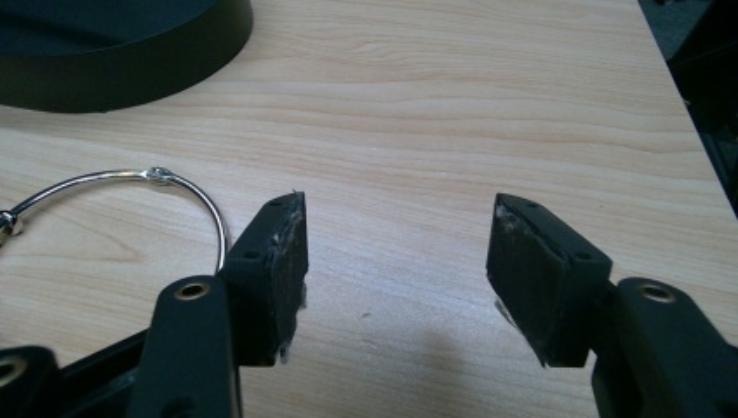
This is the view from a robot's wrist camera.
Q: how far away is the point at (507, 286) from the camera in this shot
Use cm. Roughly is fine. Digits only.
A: 9
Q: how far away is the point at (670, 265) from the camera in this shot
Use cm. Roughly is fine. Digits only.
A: 14
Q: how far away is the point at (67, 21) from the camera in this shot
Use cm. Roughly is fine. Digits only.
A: 23
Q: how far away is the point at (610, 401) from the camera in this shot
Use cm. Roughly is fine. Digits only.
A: 6
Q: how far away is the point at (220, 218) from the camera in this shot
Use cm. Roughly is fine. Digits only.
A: 15
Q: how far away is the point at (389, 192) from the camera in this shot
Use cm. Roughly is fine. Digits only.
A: 16
